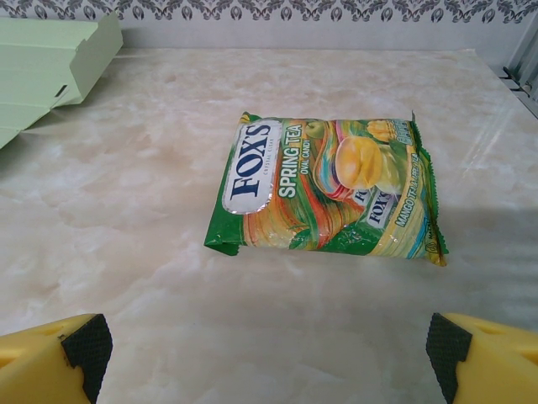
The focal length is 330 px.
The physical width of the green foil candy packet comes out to 14.2 centimeters.
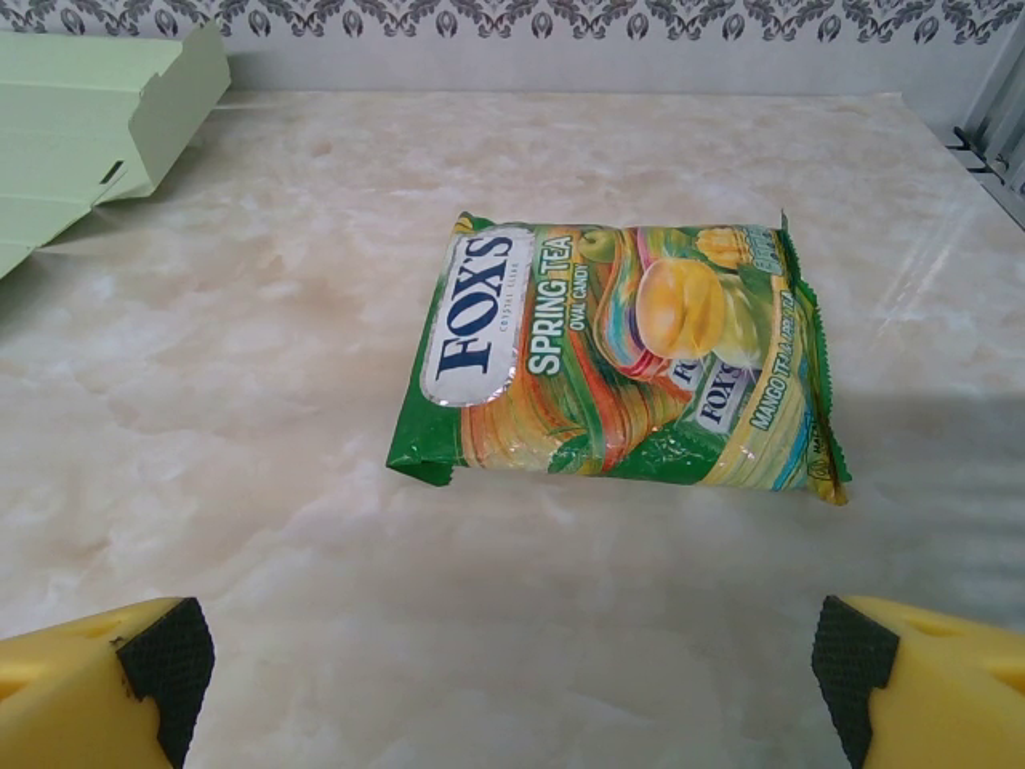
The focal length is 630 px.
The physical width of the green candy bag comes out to 14.3 centimeters.
